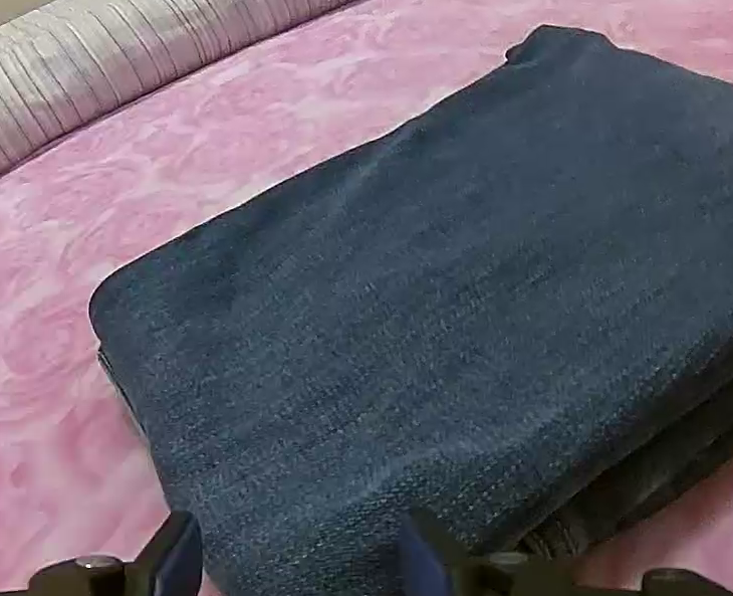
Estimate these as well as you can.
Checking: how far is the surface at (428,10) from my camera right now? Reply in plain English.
The surface at (428,10) sits 76.4cm from the camera.
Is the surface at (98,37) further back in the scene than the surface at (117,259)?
yes
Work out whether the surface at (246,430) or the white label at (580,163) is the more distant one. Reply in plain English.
I'd need a view that shows the white label, and this one doesn't.
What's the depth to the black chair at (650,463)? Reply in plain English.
I can't answer that: there isn't a black chair in the photo.
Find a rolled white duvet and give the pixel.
(115,39)
